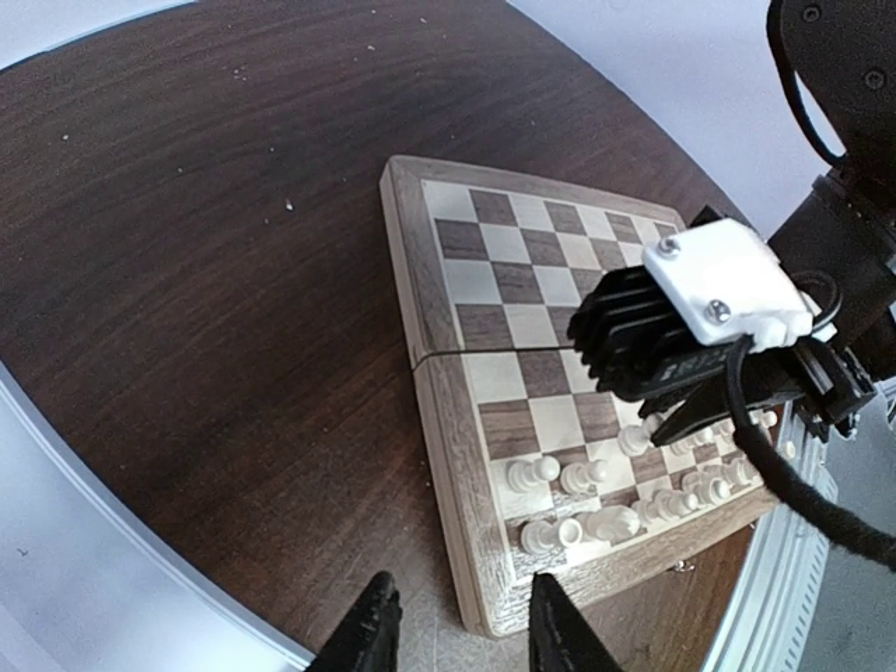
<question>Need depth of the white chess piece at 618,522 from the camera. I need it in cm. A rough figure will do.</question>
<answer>20 cm</answer>
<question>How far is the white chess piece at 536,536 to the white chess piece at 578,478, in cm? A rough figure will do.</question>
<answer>4 cm</answer>
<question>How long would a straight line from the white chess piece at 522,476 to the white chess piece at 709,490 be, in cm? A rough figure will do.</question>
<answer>14 cm</answer>
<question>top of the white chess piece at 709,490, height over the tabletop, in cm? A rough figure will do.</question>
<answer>4 cm</answer>
